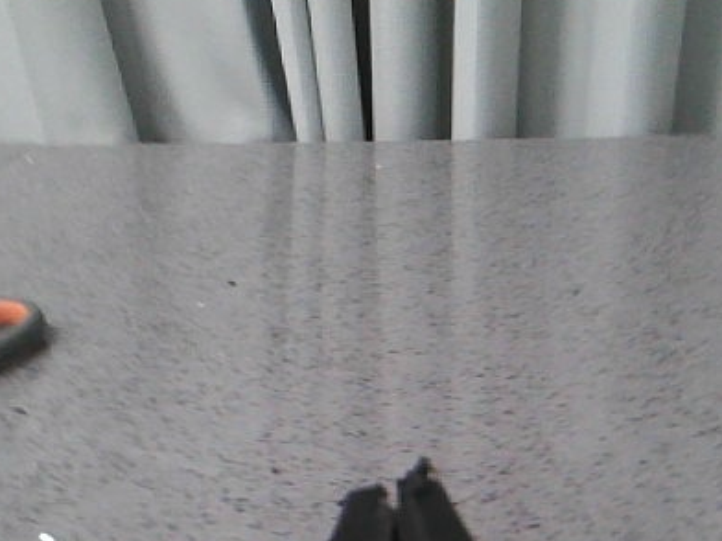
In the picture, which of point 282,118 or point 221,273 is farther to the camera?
point 282,118

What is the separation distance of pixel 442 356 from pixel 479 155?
0.29 metres

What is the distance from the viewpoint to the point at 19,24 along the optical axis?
634 millimetres

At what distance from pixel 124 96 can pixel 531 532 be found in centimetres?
52.1

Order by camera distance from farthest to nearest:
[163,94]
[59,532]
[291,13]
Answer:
[163,94] → [291,13] → [59,532]

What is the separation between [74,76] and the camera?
0.65 meters

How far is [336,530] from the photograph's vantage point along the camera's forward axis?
98 millimetres

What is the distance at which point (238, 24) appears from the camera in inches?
26.15

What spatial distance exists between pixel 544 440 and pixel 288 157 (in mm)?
371

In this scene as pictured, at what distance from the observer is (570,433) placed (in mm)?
287

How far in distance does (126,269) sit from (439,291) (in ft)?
0.50

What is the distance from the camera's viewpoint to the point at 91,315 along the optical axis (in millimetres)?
387

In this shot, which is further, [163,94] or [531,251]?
[163,94]

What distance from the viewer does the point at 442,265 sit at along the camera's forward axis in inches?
16.76

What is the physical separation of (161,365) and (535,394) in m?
0.14

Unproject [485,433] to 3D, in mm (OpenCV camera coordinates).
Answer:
(40, 53, 289)

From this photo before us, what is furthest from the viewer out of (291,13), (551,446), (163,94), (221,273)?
(163,94)

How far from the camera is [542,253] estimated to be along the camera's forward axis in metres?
0.44

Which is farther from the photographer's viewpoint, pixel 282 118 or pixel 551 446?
pixel 282 118

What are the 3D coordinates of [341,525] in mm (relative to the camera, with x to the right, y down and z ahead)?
(-2, 28, 100)

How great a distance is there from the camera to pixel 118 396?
0.32 meters

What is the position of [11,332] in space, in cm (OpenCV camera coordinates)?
(-13.2, 2.4, 35.0)

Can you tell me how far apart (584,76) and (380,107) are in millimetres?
153
